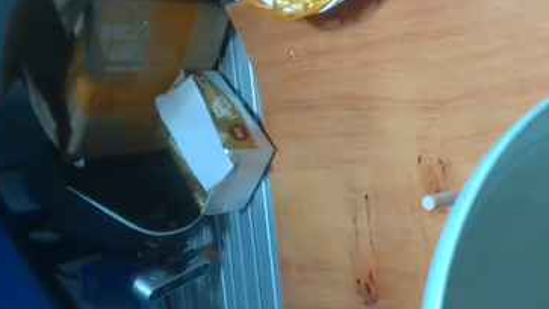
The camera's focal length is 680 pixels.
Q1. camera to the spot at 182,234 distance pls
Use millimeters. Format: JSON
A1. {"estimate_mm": 688}

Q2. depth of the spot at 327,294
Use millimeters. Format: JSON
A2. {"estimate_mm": 615}

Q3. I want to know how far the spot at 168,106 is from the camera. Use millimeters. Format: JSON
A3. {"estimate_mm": 674}

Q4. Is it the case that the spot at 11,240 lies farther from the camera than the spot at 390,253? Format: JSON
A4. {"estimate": true}

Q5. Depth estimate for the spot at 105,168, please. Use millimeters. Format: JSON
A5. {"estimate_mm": 716}

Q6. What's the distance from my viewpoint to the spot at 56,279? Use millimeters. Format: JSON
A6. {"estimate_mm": 651}

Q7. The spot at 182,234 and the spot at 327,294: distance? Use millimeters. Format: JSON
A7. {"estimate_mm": 165}

